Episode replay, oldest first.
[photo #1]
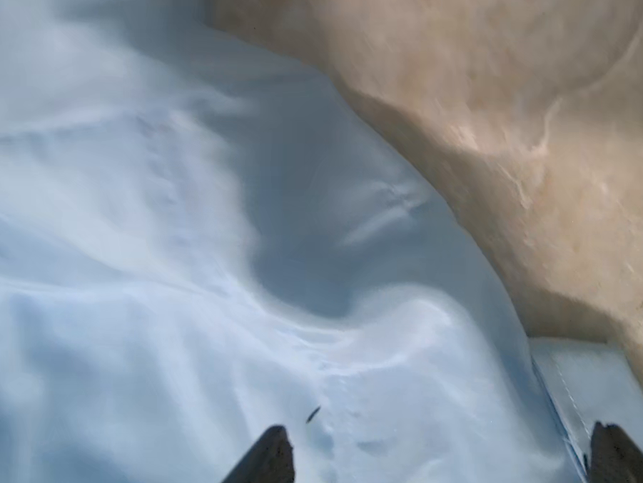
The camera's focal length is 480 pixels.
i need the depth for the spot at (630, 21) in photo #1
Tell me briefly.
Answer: Estimated at 16.1 cm.
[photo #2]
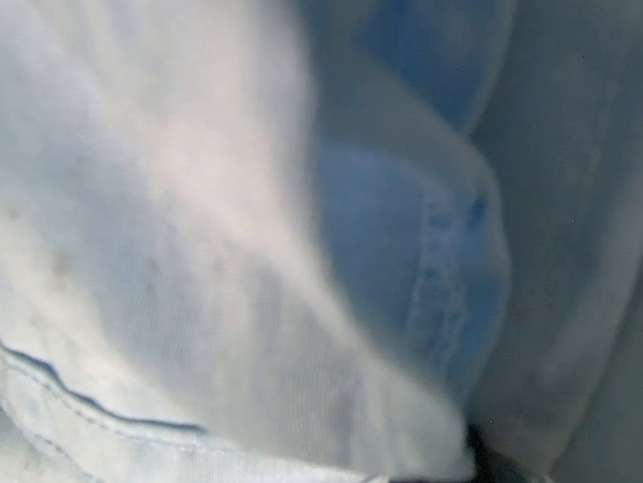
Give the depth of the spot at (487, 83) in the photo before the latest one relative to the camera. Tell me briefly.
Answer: Approximately 18.0 cm.
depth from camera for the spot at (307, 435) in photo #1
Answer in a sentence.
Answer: The depth is 21.0 cm.
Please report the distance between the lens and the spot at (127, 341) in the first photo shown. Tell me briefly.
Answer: 23.1 cm.
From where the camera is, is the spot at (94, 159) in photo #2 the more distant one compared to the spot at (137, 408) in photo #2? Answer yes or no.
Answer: No
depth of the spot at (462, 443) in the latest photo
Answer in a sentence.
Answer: It's about 8.9 cm away.
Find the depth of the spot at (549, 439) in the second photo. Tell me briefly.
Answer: Approximately 8.8 cm.
